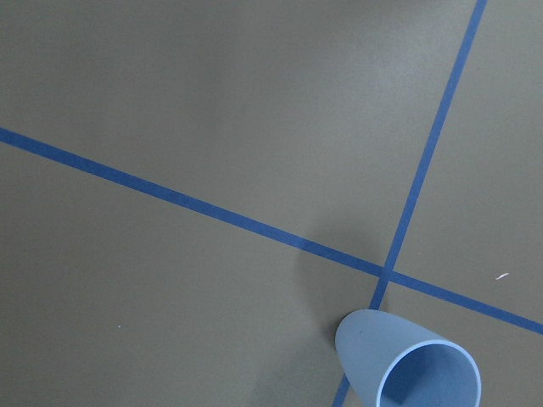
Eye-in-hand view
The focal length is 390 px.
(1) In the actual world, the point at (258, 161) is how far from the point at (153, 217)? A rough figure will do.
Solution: 10 cm
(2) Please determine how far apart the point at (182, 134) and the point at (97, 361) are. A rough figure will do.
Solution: 20 cm
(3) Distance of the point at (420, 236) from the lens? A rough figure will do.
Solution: 37 cm
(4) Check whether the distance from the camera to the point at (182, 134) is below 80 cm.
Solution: yes
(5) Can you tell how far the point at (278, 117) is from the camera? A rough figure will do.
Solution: 34 cm
